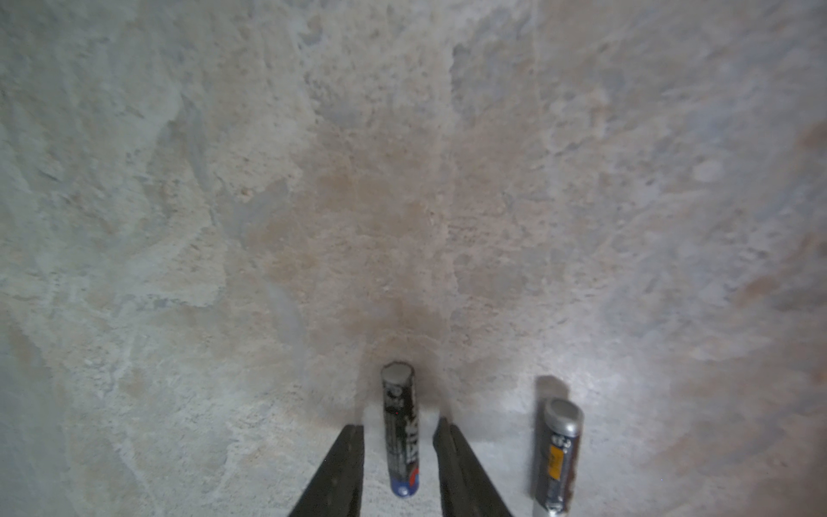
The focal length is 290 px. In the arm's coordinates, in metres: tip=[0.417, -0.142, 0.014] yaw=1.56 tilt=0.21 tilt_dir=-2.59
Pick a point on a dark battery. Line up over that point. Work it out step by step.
Dark battery: at (397, 374)
Spot straight below the gripper: (404, 431)
Error right in the image ≈ -0.001 m
Error up in the image ≈ 0.024 m
Image right, in the arm's axes = (cos(yaw), sin(yaw)) = (cos(1.56), sin(1.56)) = (0.011, 1.000)
Image up, in the arm's axes = (-sin(yaw), cos(yaw)) = (-1.000, 0.011)
Move = error right × image right + error up × image up = -0.001 × (0.011, 1.000) + 0.024 × (-1.000, 0.011) = (-0.024, -0.001) m
Goal = tip + move = (0.417, -0.142) + (-0.024, -0.001) = (0.393, -0.143) m
Length of the move = √((-0.024)² + (-0.001)²) = 0.024 m
Lined up already (within 0.02 m)? 0.024 ≥ 0.02, so no
